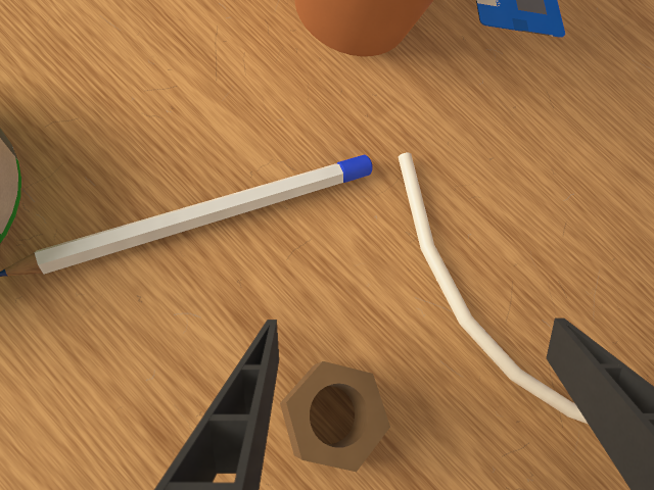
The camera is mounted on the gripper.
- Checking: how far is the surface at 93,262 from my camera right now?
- ~17.4 centimetres
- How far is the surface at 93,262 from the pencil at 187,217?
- ~3.8 centimetres
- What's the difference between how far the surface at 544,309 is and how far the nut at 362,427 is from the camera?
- ~4.6 centimetres
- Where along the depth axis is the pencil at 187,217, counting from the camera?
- ~17.8 centimetres
